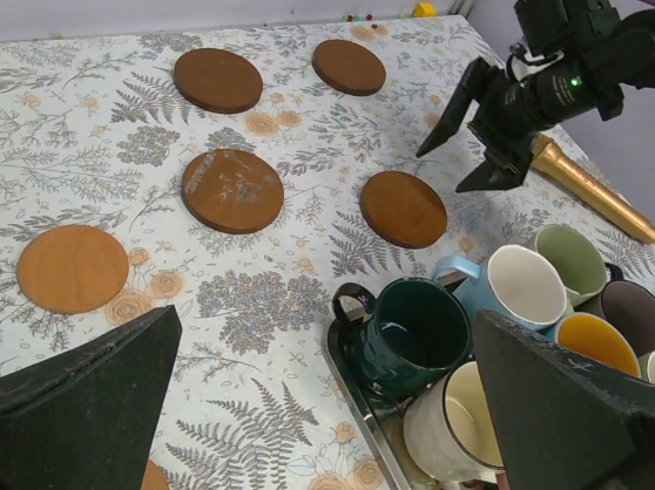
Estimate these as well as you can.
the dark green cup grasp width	0.104 m
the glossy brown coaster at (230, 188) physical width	0.108 m
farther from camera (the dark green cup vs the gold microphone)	the gold microphone
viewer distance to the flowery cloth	0.515 m
